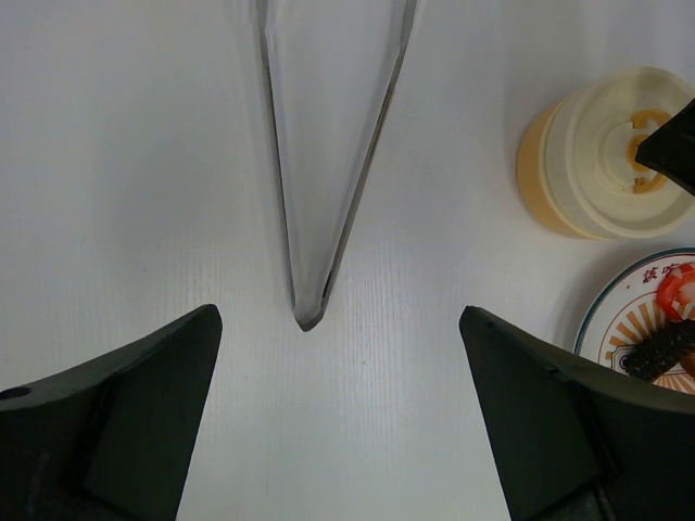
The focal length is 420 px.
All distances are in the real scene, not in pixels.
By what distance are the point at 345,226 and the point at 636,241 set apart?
0.25 meters

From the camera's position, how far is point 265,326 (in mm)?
322

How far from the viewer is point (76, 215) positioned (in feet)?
0.99

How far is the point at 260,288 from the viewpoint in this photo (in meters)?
0.32

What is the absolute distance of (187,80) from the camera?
307 mm

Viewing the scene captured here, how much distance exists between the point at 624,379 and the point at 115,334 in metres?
0.32

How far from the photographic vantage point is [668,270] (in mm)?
351

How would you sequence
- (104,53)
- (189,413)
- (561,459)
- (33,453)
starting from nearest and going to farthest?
(33,453) < (561,459) < (189,413) < (104,53)

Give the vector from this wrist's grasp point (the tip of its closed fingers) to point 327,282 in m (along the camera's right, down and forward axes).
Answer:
(-0.015, -0.005, 0.176)

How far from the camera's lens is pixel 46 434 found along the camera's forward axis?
6.3 centimetres

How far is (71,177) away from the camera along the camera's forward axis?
30.0cm

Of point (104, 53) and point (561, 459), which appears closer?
point (561, 459)

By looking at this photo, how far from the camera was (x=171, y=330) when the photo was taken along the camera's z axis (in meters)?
0.12

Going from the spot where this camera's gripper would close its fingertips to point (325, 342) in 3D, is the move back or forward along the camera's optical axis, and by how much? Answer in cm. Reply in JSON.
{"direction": "forward", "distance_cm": 18.0}

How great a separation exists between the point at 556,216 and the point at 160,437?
29.8 centimetres

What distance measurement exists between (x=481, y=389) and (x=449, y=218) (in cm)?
22.1

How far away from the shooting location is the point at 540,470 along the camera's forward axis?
0.09 meters

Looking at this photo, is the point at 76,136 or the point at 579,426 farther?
the point at 76,136

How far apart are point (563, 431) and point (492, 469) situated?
0.31 metres

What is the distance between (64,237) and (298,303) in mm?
174

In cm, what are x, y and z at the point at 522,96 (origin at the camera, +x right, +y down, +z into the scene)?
(14.1, -13.6, 34.0)

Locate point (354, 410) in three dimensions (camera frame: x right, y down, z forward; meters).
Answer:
(0.004, 0.116, 0.334)

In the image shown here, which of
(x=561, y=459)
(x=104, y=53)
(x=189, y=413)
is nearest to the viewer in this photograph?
(x=561, y=459)

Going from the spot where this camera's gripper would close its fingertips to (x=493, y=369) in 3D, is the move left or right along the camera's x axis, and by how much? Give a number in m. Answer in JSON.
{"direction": "right", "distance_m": 0.044}

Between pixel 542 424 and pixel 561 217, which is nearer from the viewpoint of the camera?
pixel 542 424

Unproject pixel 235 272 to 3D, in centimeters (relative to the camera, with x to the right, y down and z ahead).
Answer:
(-8.6, 0.6, 31.8)

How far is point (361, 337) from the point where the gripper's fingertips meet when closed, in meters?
0.19
